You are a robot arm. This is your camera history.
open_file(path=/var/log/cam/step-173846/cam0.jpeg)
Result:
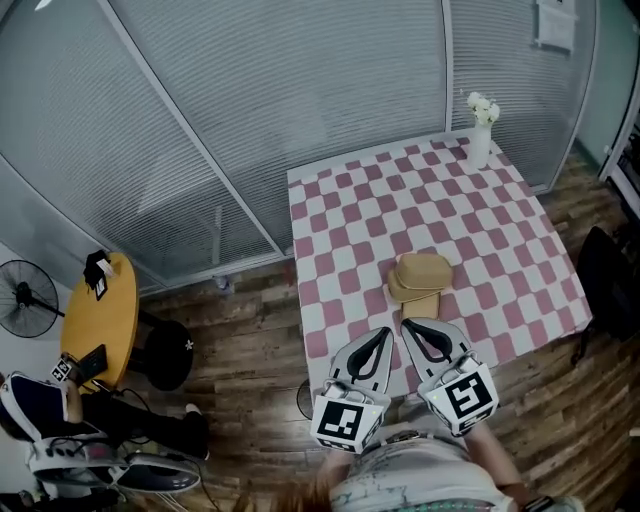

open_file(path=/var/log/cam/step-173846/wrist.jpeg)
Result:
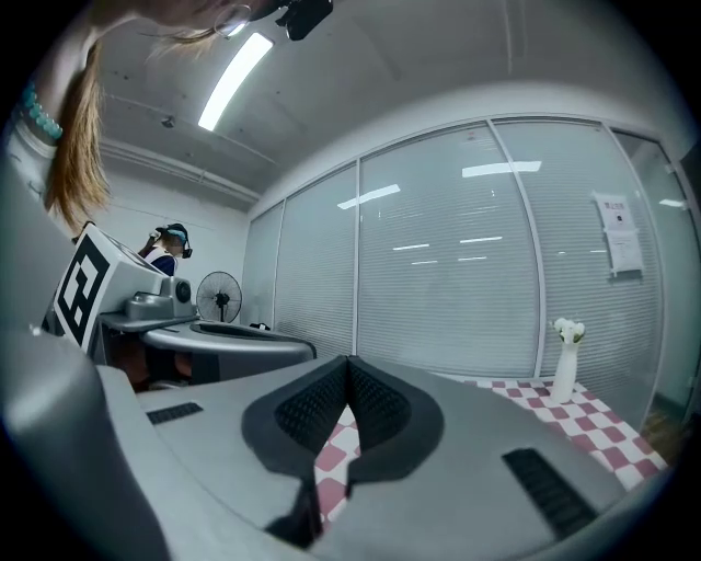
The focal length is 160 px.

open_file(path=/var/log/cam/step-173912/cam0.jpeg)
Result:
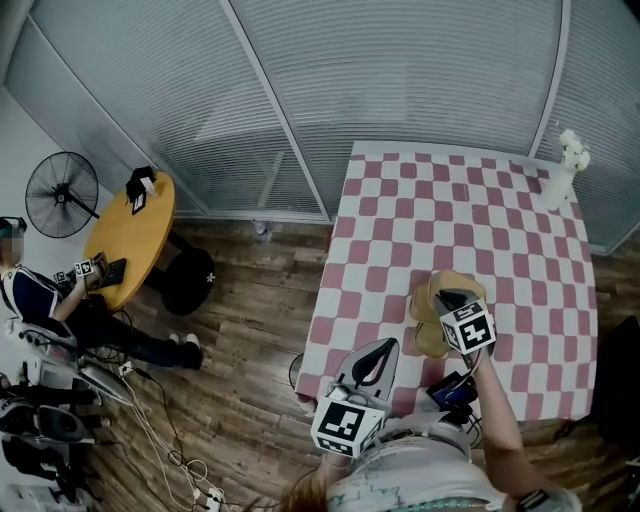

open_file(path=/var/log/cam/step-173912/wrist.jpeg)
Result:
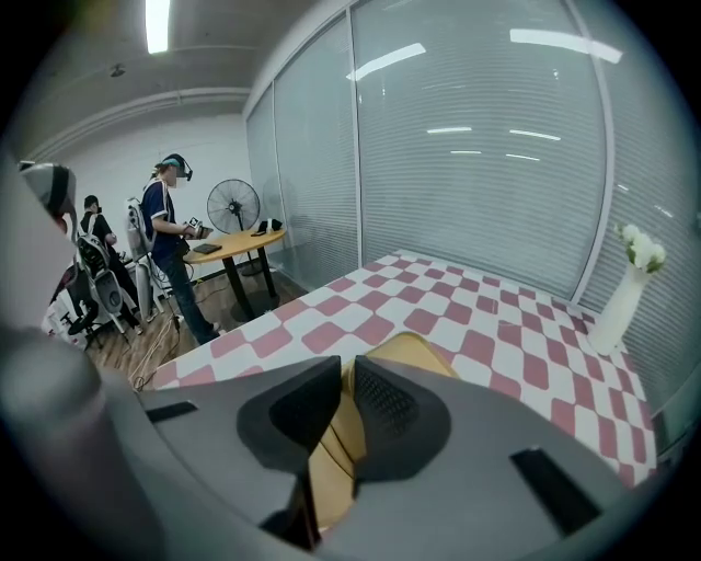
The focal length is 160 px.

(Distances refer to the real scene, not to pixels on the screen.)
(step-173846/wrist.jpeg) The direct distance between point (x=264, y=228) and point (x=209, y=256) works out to 1.05 m.
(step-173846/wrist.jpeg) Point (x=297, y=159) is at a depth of 1.91 m.
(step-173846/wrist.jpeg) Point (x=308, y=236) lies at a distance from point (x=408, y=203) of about 0.95 m.
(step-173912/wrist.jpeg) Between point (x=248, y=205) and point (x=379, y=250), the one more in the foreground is point (x=379, y=250).
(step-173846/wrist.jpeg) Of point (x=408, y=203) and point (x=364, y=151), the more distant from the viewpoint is point (x=364, y=151).
